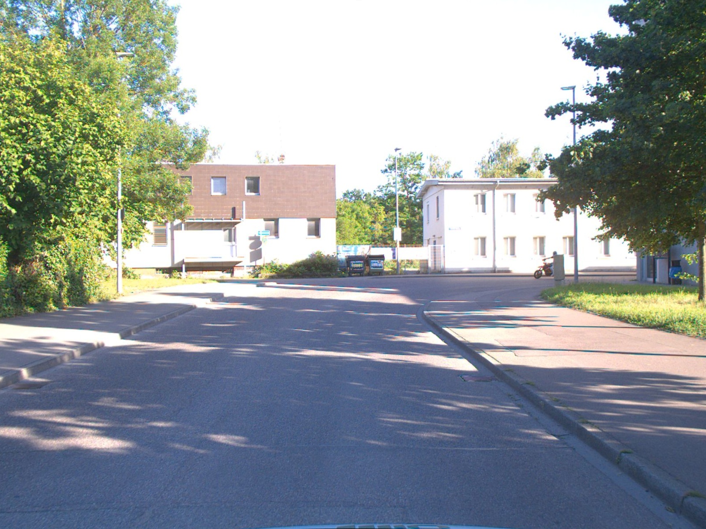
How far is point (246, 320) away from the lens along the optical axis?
56.8 ft

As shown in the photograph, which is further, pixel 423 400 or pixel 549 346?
pixel 549 346

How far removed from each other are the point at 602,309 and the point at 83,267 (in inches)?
615

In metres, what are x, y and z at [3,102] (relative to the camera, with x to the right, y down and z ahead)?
(-8.71, -3.86, 17.76)

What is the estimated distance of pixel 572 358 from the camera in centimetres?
1000

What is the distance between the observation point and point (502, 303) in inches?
780

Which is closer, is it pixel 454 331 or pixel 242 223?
pixel 454 331

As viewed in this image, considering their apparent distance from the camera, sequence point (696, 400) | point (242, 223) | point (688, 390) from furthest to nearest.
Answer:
1. point (242, 223)
2. point (688, 390)
3. point (696, 400)

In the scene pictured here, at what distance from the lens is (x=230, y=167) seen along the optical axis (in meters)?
49.6

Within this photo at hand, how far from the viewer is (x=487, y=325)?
1478cm

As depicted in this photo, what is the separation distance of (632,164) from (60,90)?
45.4 ft

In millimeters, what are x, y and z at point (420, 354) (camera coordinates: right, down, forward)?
(1074, 1366, 11395)

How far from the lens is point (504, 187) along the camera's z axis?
5242cm

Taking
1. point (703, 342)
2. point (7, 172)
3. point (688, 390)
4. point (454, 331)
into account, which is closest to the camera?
point (688, 390)

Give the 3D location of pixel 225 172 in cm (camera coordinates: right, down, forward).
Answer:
(-883, -608, 4951)

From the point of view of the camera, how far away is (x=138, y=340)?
536 inches

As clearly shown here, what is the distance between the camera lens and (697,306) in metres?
15.3

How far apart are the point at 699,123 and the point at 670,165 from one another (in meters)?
0.84

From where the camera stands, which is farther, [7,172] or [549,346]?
[7,172]

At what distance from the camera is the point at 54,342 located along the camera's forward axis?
12526 mm

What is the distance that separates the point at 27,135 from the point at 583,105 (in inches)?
563

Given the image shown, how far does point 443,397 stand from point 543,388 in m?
1.13

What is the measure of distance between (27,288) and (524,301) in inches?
540
